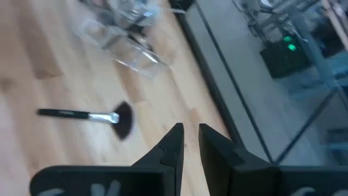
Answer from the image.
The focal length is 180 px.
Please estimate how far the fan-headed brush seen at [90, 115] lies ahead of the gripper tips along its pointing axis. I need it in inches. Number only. 6.7
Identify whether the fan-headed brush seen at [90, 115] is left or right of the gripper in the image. left
